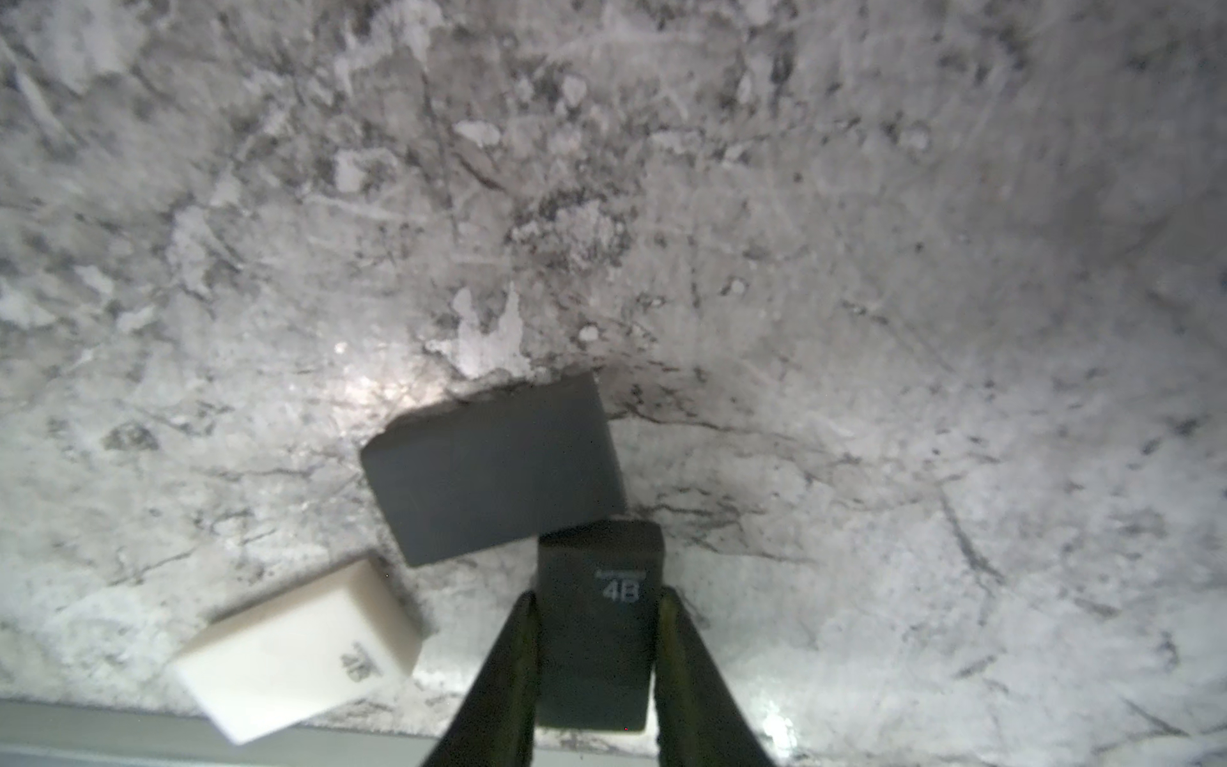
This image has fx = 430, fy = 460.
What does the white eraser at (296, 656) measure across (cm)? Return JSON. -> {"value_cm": 2.6}
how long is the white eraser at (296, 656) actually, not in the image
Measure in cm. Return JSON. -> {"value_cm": 4.7}
